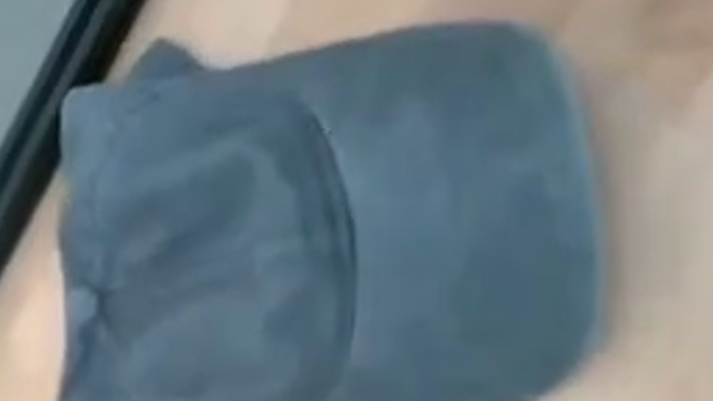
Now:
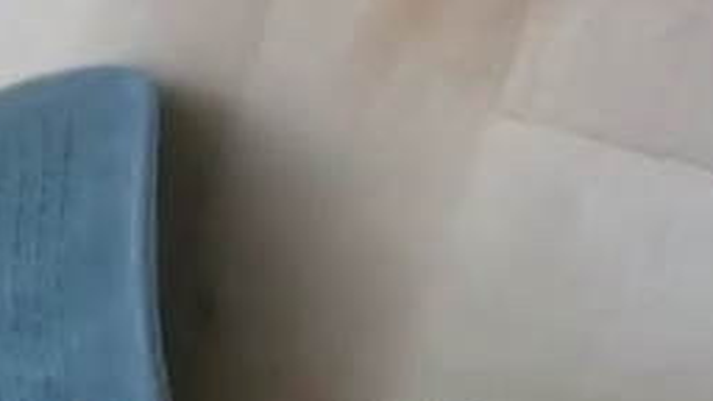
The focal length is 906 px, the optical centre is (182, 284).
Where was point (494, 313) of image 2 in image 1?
[653, 218]
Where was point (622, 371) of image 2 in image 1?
[711, 251]
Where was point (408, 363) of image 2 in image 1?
[601, 236]
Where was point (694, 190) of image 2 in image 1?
out of view
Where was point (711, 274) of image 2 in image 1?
out of view
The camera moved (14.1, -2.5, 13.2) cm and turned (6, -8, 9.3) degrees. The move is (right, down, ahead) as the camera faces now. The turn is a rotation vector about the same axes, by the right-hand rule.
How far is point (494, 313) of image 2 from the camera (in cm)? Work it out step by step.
Match in image 1: (653, 218)
Lens distortion: small
Without the rotation = (653, 218) rotated by (-6, 8, -9.3) degrees = (812, 219)
Disparity in x = 812 − 494 = 318 px
Pixels from centre = 812 − 182 = 630 px
Depth = (focal length × move right − pixels from centre × move ahead) / disparity = (906 × 14.1 − 630 × 13.2) / 318 = (12774.6 − 8316) / 318 = 4458.6 / 318 = 14.0 cm
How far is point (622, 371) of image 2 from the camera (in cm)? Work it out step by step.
Match in image 1: (711, 251)
Lens distortion: small
Without the rotation = (711, 251) rotated by (-6, 8, -9.3) degrees = (888, 243)
Disparity in x = 888 − 622 = 266 px
Pixels from centre = 888 − 182 = 706 px
Depth = (focal length × move right − pixels from centre × move ahead) / disparity = (906 × 14.1 − 706 × 13.2) / 266 = (12774.6 − 9319.2) / 266 = 3455.4 / 266 = 13.0 cm
